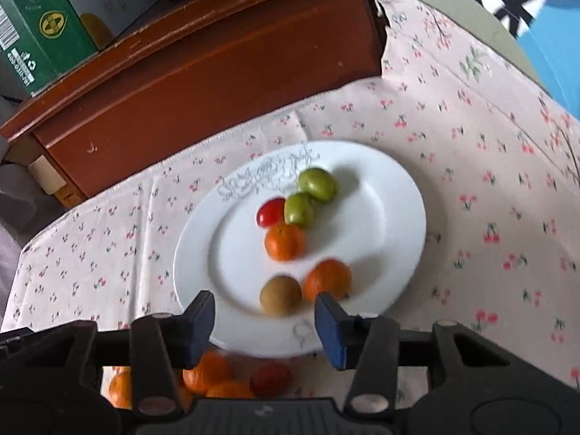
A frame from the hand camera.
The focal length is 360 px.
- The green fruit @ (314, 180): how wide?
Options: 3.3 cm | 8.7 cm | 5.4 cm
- 3.3 cm
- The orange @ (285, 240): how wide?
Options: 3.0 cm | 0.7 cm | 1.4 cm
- 3.0 cm
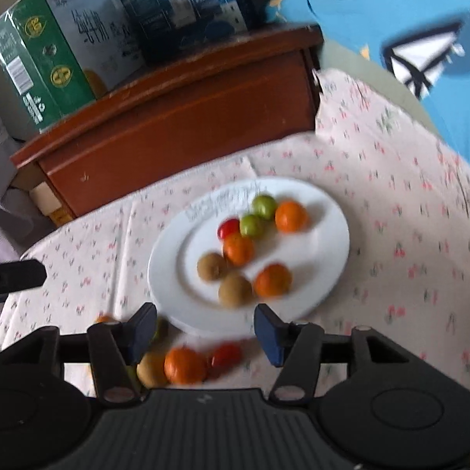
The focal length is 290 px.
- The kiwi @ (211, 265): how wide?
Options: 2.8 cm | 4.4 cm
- 2.8 cm
